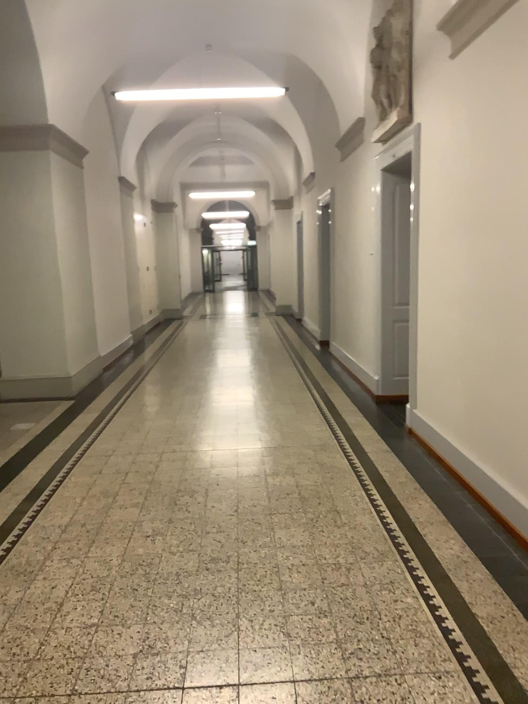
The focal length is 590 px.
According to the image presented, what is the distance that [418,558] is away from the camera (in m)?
2.94

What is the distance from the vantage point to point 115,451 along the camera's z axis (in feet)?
15.2

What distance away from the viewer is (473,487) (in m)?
3.71

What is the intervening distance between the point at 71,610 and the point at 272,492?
60.3 inches

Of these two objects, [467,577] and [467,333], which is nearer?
[467,577]

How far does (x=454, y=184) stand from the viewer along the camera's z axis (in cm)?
388

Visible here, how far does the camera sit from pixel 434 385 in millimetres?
4477

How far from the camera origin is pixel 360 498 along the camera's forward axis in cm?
368

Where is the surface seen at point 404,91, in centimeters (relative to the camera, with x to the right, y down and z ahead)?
(113, -203, 471)

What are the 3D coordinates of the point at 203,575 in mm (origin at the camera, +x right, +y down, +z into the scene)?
(-287, 1113, 2834)

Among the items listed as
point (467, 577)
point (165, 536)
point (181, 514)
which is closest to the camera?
point (467, 577)

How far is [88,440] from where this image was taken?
16.1 ft

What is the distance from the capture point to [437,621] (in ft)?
7.98

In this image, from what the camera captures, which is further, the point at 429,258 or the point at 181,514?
the point at 429,258

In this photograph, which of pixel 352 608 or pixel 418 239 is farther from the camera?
pixel 418 239

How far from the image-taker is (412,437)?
15.7 feet

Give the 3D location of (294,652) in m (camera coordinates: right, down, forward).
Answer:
(0.12, 1.19, 2.27)

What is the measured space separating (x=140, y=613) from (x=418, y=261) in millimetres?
3115

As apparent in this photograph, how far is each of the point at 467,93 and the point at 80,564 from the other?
3464 millimetres

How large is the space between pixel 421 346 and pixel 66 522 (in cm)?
286

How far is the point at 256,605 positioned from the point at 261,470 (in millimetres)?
1631

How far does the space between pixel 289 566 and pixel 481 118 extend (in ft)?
8.88

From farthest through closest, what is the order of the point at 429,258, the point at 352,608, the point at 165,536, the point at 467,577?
the point at 429,258 > the point at 165,536 > the point at 467,577 > the point at 352,608
